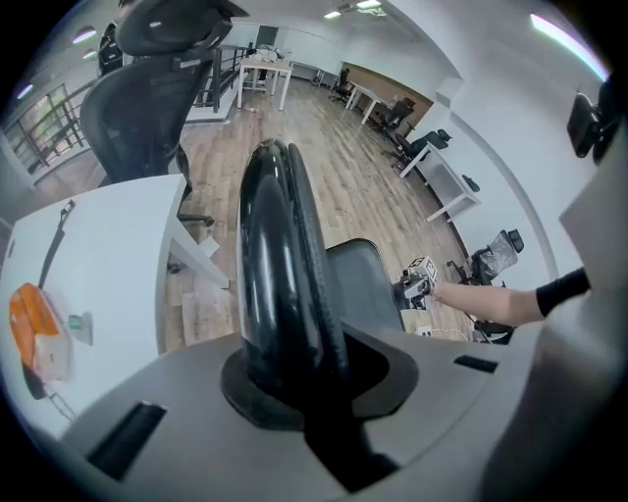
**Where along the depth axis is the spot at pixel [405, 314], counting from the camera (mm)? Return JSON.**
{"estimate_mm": 1109}

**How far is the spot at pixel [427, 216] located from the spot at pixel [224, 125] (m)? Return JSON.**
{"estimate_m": 3.097}

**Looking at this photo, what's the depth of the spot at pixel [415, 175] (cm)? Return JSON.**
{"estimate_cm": 251.3}

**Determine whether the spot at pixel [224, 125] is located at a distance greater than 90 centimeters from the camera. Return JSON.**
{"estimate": true}

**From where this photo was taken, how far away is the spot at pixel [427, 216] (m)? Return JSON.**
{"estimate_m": 1.976}

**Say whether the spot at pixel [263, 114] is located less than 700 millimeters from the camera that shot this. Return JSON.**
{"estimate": false}

